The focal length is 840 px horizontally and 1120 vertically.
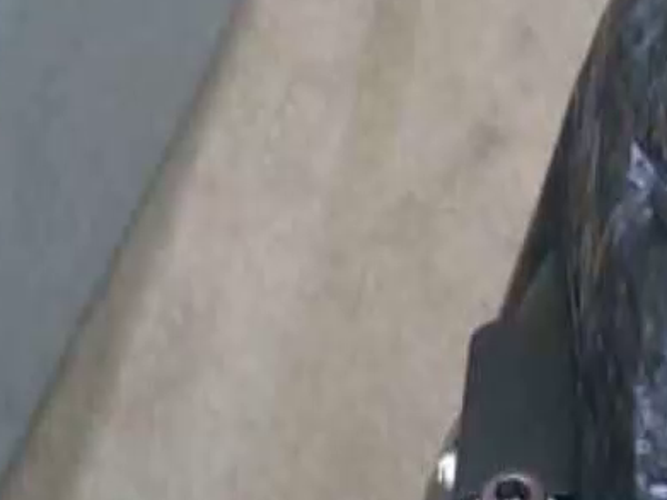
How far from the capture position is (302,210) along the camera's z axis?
638 millimetres

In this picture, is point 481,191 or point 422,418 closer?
point 422,418

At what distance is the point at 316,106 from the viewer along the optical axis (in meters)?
0.69

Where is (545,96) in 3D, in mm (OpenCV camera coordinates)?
(164, -91, 635)

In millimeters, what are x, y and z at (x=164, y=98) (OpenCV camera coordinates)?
(-122, -86, 679)

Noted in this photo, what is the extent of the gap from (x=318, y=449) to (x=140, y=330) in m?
0.15

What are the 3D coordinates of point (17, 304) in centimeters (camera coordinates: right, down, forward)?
(-18.8, 2.6, 57.0)

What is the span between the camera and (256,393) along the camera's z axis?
1.885 ft

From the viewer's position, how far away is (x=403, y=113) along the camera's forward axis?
26.00 inches

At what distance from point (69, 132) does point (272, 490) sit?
21.8 cm

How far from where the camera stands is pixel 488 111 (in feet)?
2.10

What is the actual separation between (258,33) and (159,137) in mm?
117

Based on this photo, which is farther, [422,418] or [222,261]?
[222,261]

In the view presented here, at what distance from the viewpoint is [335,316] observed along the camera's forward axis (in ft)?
1.92

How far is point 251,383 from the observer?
0.58 meters

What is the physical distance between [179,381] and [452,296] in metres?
0.19

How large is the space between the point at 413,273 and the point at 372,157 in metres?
0.09

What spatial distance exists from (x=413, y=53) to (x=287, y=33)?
11.2 centimetres

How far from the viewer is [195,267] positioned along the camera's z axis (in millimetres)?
637

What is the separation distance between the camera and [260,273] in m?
0.62
